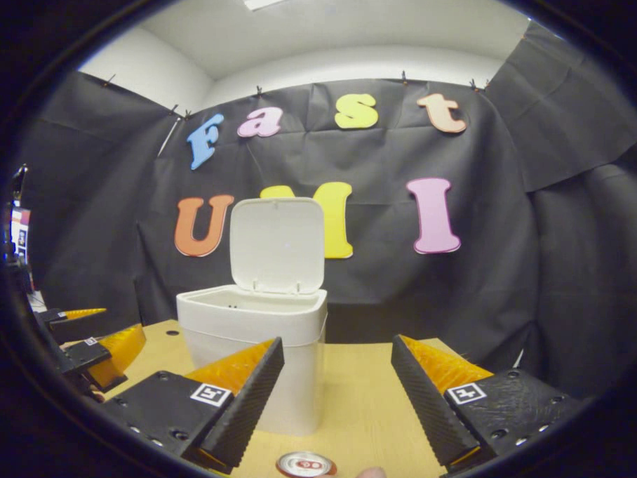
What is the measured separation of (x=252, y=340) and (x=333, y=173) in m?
0.729

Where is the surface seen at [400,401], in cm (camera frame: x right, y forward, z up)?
(17.0, 34.3, -41.0)

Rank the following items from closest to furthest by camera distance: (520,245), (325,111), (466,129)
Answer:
(520,245)
(466,129)
(325,111)

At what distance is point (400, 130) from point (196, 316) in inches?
37.27

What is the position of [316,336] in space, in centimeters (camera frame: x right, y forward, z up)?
(-0.5, 25.3, -13.6)

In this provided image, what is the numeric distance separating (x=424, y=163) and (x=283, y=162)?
0.559 meters

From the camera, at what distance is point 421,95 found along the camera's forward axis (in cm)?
76.5

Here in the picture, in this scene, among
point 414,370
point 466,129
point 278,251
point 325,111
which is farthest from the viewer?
point 325,111

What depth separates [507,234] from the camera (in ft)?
1.934

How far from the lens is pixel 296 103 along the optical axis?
0.919 meters

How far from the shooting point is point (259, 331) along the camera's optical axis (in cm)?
23.4

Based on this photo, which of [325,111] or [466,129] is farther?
[325,111]

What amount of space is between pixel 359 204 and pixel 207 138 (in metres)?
0.930

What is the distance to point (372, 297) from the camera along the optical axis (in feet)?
2.311

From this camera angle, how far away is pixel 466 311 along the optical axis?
626 millimetres

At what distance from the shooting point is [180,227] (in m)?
0.912

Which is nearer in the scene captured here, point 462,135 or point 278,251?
point 278,251

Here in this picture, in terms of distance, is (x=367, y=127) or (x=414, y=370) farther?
(x=367, y=127)

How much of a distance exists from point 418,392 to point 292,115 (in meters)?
1.131

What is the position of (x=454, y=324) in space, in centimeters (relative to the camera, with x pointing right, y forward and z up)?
(47.8, 63.7, -34.8)

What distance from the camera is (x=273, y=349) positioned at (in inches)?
5.06

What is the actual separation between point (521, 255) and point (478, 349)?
429 mm

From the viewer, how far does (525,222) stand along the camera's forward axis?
1.829 feet
